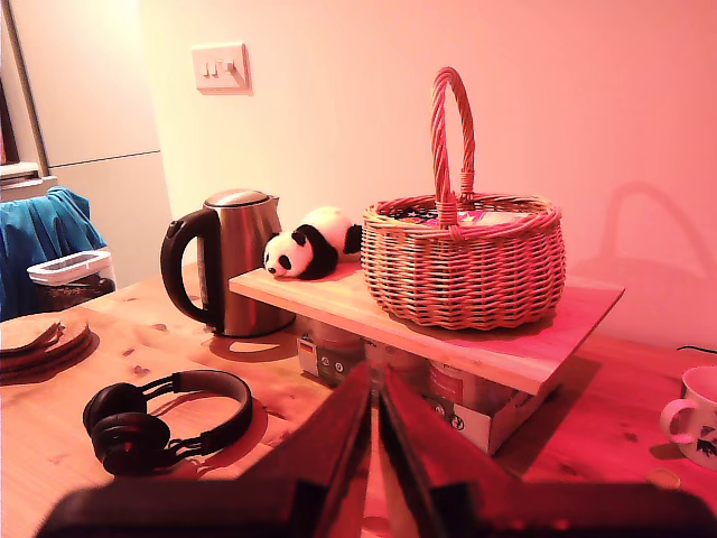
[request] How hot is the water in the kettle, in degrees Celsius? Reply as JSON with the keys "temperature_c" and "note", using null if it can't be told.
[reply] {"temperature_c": null, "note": "The photo can't show the temperature of any water in the kettle."}
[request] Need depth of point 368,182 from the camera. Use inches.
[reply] 39.0 inches
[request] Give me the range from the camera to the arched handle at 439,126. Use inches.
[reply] 19.3 inches
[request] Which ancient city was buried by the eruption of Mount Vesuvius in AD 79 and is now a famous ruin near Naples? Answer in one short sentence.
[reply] The city was Pompeii.
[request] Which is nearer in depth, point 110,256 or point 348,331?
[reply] point 348,331
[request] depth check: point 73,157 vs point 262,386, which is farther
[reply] point 73,157
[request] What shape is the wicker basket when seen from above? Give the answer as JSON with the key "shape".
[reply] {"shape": "round"}
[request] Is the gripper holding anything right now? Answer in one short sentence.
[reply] No, the gripper doesn't appear to be holding anything.
